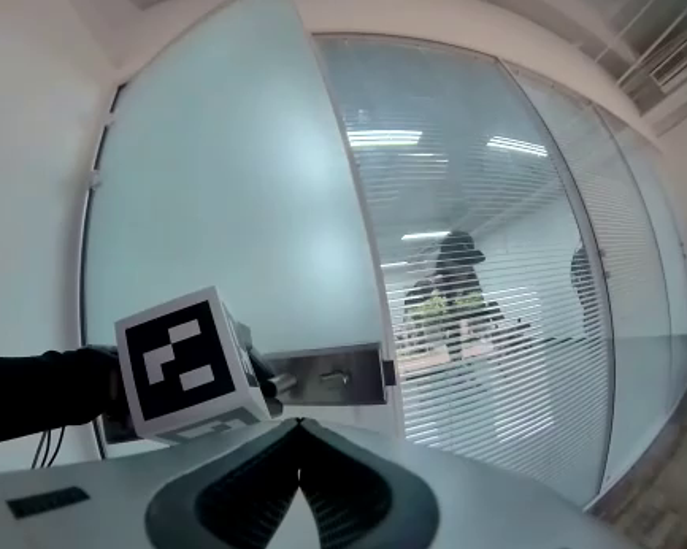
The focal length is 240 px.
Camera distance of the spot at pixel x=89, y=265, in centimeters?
55.7
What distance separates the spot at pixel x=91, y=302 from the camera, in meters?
0.531
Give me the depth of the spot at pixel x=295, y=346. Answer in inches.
23.5
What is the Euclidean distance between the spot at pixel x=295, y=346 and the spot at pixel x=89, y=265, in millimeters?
793
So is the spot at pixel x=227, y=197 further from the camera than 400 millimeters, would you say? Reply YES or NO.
YES
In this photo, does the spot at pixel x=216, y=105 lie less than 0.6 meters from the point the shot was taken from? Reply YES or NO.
NO
